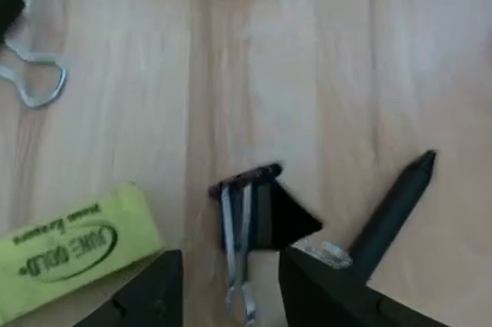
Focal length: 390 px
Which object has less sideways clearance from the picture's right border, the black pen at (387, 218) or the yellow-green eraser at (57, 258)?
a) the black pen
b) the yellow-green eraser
a)
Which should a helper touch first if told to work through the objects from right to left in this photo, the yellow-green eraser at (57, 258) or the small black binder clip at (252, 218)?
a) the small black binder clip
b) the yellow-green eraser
a)
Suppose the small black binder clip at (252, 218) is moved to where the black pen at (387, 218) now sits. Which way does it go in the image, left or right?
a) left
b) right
b)
